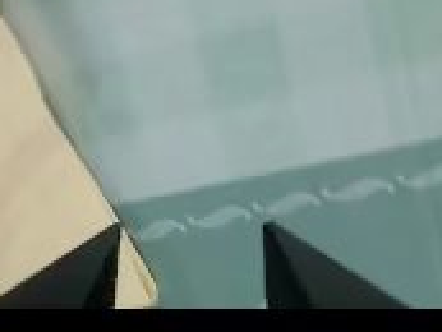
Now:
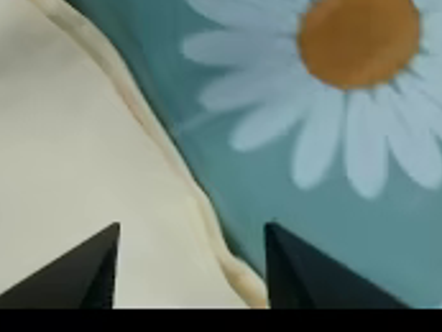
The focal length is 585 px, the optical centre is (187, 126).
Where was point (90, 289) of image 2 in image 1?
on the gripper
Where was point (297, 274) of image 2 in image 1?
on the gripper
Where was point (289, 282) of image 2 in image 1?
on the gripper
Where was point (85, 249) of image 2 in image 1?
on the gripper
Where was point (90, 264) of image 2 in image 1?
on the gripper
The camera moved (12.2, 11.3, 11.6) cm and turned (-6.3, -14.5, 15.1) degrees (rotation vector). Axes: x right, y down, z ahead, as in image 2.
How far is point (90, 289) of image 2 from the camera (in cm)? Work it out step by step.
Match in image 1: it moves with the camera, so can't triangulate
Depth by eye ≈ 15.2 cm
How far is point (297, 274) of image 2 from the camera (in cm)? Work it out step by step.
Match in image 1: it moves with the camera, so can't triangulate
Depth by eye ≈ 15.7 cm
